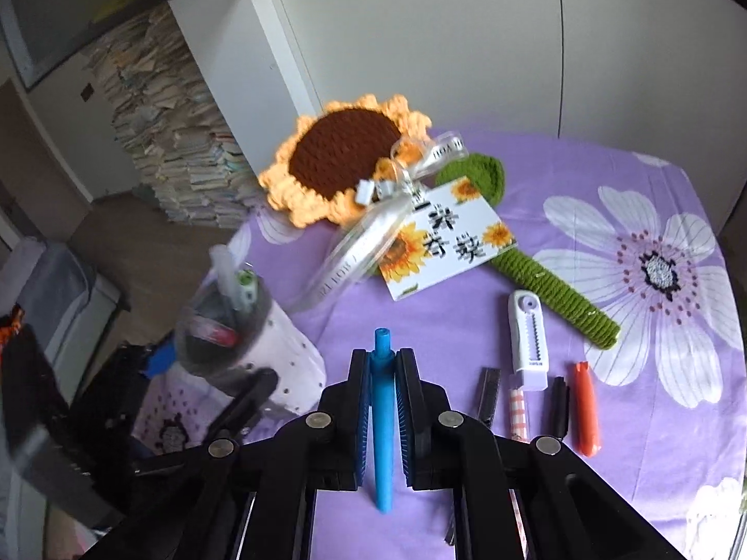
the card located at (453, 231) measured width	10.3 cm.
the orange pen located at (583, 382) z distance from camera	17.6 cm.
the crochet sunflower located at (344, 147) range from camera	30.0 cm.
